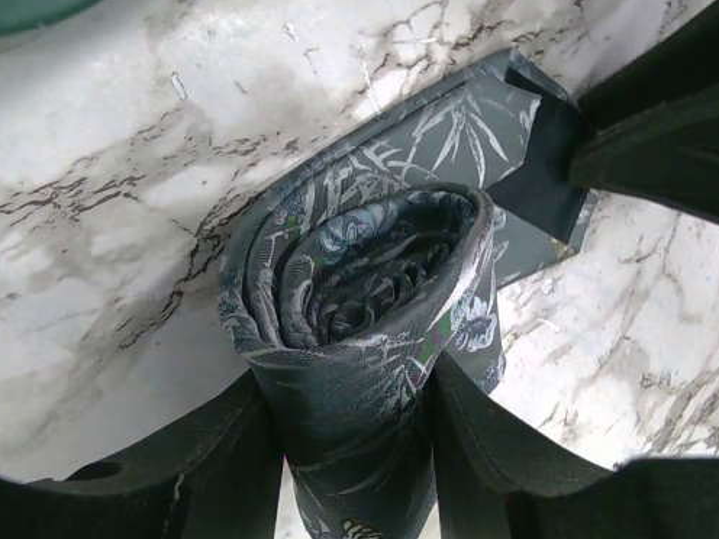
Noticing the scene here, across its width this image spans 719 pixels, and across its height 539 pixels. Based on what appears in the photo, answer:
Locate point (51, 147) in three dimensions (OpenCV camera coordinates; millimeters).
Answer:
(-72, -29, 137)

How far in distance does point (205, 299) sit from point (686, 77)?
179mm

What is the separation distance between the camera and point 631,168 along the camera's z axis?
0.194 metres

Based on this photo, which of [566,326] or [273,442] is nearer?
[273,442]

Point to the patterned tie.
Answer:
[354, 271]

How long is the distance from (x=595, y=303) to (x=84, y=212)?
0.209m

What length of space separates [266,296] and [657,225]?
0.717 ft

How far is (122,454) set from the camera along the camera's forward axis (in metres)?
0.084

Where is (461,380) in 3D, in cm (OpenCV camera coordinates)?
(2.2, 2.3, 11.9)

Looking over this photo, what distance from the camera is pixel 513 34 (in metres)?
0.205

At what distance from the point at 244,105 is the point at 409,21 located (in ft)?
0.205

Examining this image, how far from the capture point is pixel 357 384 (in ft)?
0.370

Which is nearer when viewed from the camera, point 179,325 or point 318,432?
point 318,432

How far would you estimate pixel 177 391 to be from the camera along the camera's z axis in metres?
0.161

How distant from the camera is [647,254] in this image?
0.269m

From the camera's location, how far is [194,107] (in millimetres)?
153

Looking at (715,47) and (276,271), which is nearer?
(276,271)

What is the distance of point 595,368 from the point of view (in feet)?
0.860
